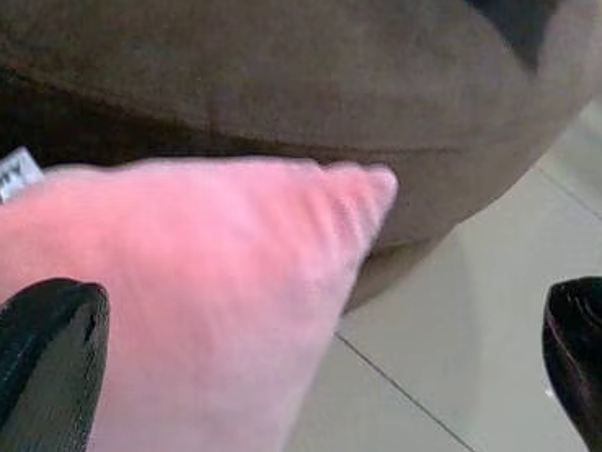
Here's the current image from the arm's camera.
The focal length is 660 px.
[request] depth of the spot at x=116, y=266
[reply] 305 mm.
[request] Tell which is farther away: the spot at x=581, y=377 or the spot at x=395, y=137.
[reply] The spot at x=395, y=137.
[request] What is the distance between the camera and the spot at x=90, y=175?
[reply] 315 mm.
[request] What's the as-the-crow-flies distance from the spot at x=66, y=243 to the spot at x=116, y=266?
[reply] 25 mm.
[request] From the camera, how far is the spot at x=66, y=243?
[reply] 299 mm.
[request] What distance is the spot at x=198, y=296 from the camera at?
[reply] 321 mm.
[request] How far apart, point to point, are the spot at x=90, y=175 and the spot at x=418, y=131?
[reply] 219 mm.
